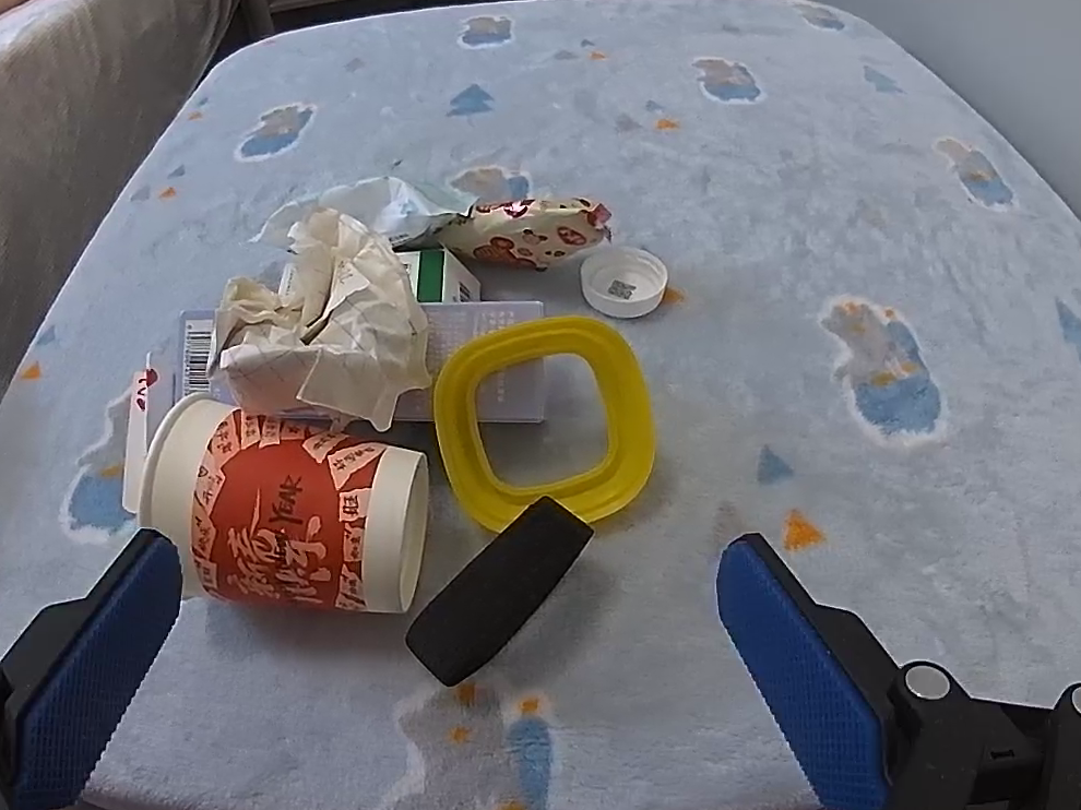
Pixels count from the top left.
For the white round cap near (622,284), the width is 42 millimeters.
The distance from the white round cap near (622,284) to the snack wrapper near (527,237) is 54 millimeters.
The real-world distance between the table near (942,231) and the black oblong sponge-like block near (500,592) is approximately 332 millimeters.
